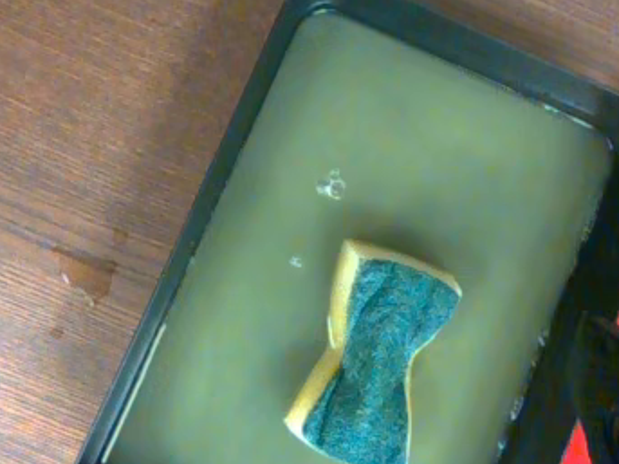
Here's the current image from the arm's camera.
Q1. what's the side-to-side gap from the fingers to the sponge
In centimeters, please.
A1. Around 4.8 cm to the right.

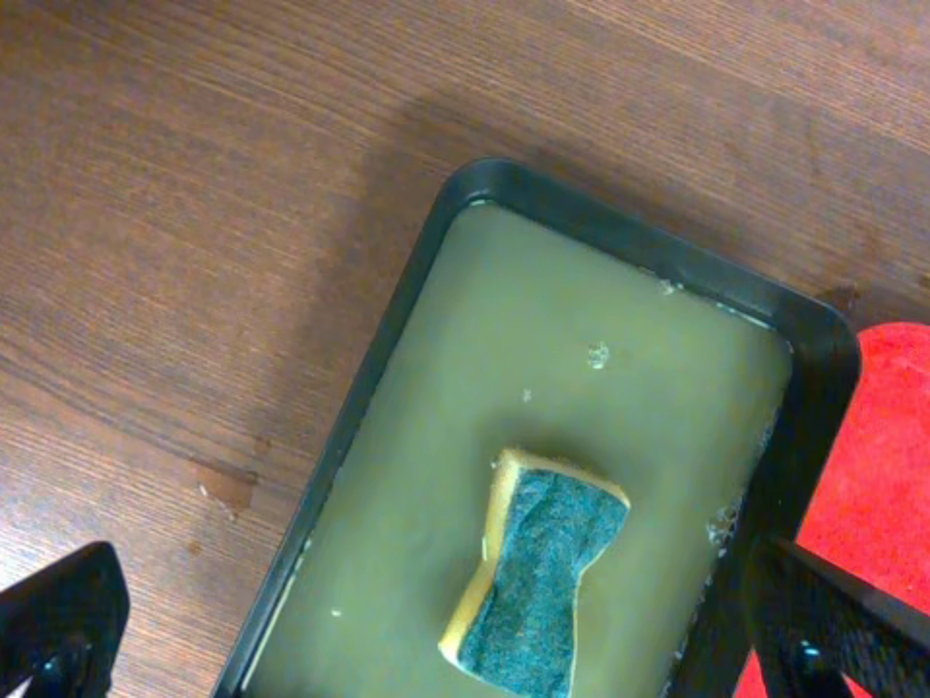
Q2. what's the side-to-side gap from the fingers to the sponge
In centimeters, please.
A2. Around 4.8 cm to the right.

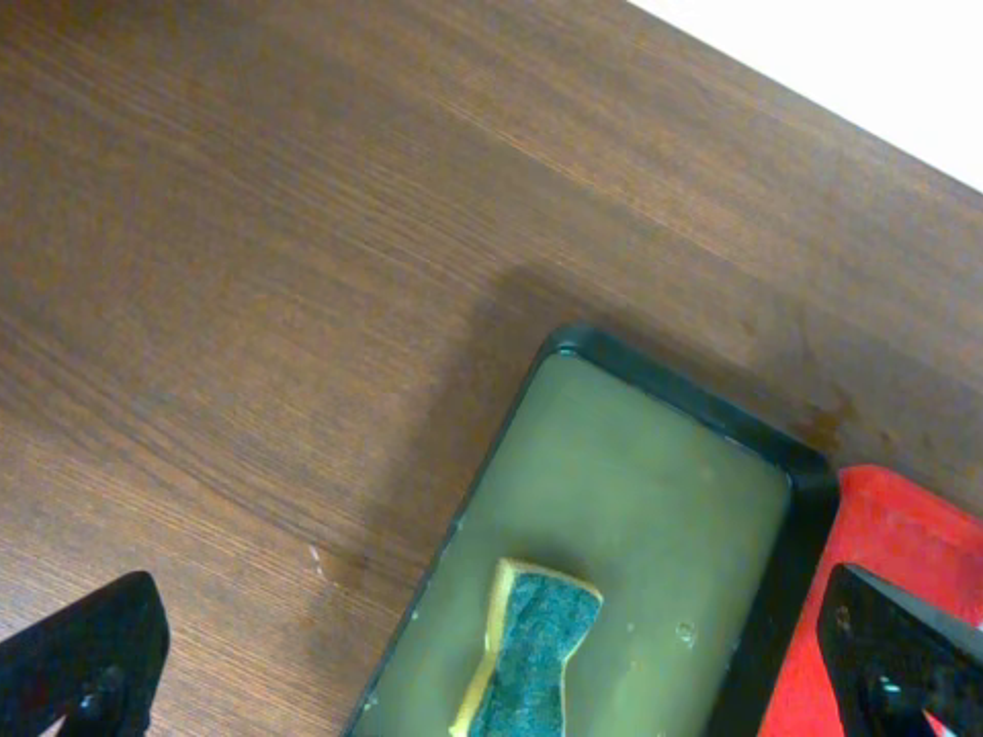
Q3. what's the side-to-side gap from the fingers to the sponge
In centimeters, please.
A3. Around 2.4 cm to the right.

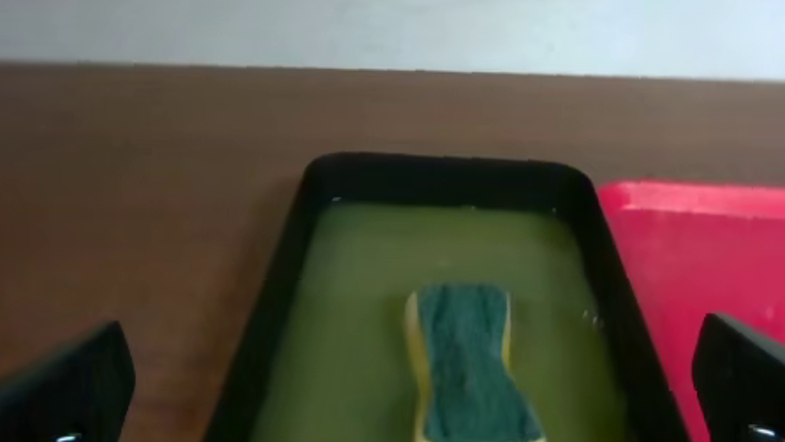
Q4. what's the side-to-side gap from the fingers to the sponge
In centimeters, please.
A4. Around 2.5 cm to the right.

